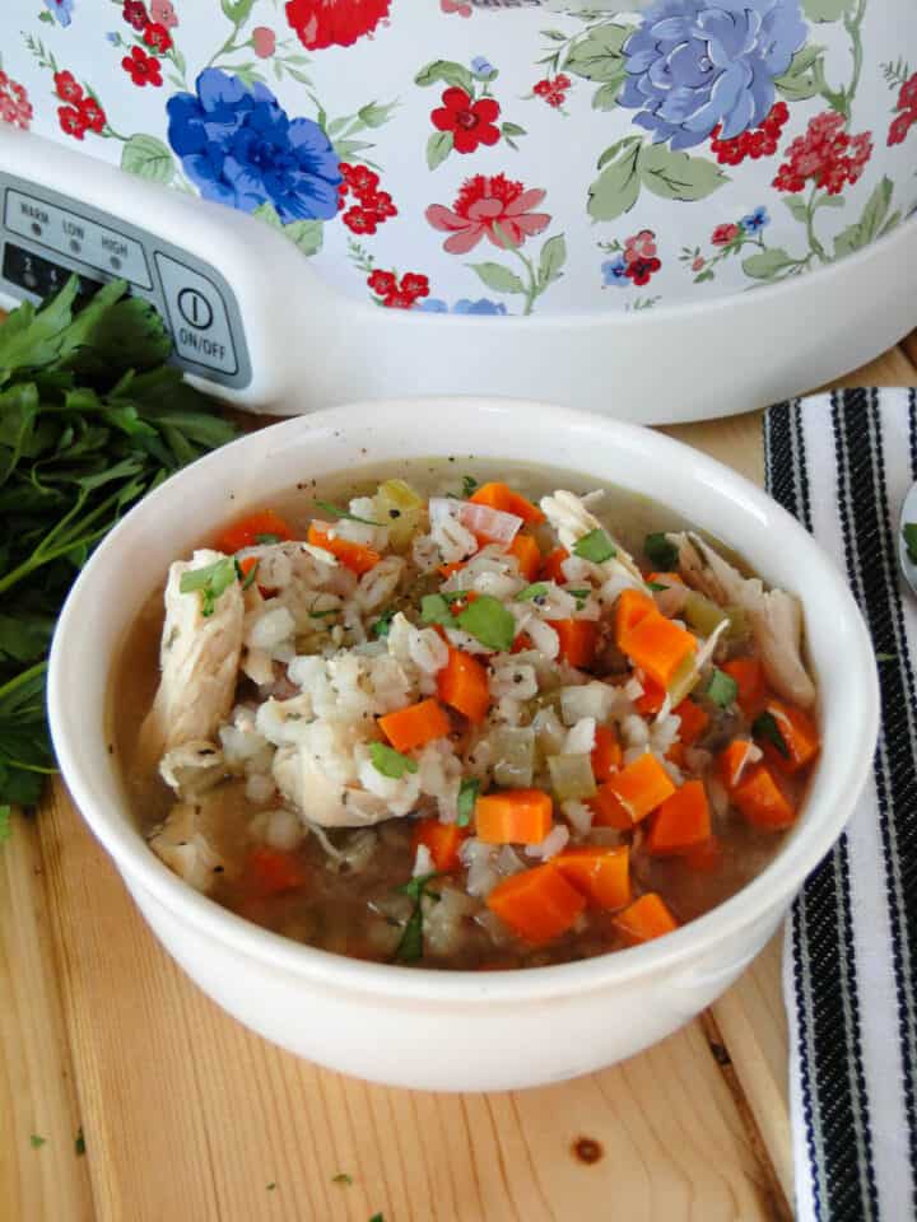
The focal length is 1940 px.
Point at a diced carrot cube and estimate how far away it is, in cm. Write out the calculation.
Position in the image: (536, 903)
Edge pixels: (487, 899), (585, 906)
Size in pixels = sqrt((585 - 487)^2 + (906 - 899)^2) = 98 px
Real size ≈ 1.7 cm
Depth = focal length * real size / size in pixels = 1940 * 1.7 / 98 = 33.7 cm
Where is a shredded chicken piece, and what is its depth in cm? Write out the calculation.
Position in the image: (192, 665)
Edge pixels: (177, 746), (218, 553)
Size in pixels = sqrt((218 - 177)^2 + (746 - 553)^2) = 197 px
Real size ≈ 3.6 cm
Depth = focal length * real size / size in pixels = 1940 * 3.6 / 197 = 35.5 cm
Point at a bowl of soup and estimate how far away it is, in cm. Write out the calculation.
Position in the image: (464, 731)
Edge pixels: (50, 712), (871, 750)
Size in pixels = sqrt((871 - 50)^2 + (750 - 712)^2) = 822 px
Real size ≈ 14.7 cm
Depth = focal length * real size / size in pixels = 1940 * 14.7 / 822 = 34.7 cm
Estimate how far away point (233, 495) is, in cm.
38.6
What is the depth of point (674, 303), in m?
0.444
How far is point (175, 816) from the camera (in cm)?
34.2
